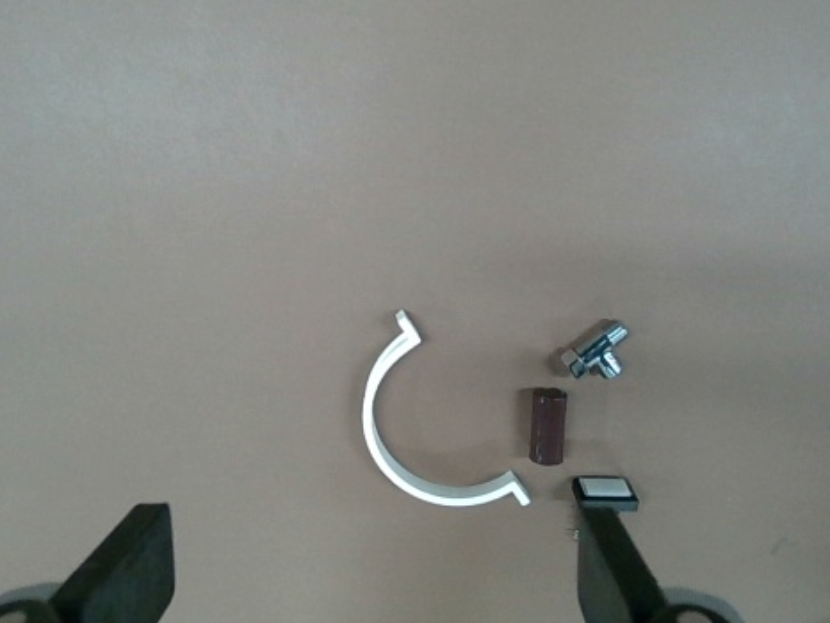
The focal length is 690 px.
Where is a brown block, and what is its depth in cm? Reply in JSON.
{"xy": [551, 424], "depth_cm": 58.0}
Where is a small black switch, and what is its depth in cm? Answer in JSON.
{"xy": [608, 493], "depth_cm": 59.1}
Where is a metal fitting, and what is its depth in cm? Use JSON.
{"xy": [601, 351], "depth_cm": 58.0}
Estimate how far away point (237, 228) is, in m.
0.576
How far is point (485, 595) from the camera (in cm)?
63.4
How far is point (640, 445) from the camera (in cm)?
61.3
